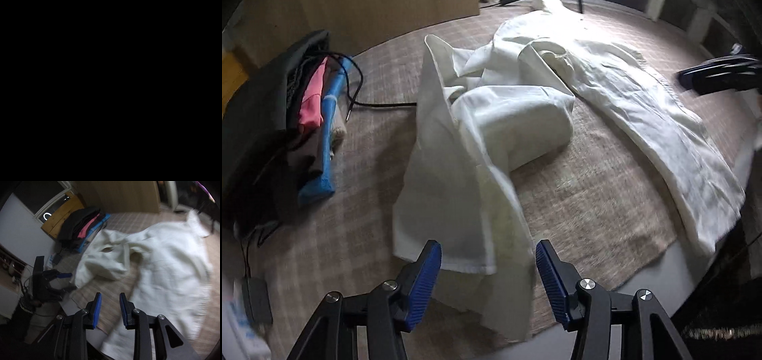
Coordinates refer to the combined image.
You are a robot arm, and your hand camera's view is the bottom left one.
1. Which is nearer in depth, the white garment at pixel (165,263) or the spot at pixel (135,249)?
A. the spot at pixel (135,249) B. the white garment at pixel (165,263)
B
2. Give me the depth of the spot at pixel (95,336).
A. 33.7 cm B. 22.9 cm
B
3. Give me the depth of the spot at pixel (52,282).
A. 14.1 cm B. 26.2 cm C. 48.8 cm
C
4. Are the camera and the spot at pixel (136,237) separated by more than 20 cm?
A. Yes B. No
A
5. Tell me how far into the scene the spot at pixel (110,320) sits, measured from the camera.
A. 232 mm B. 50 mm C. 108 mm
A
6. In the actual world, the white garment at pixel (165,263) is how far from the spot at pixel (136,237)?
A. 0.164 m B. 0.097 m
A
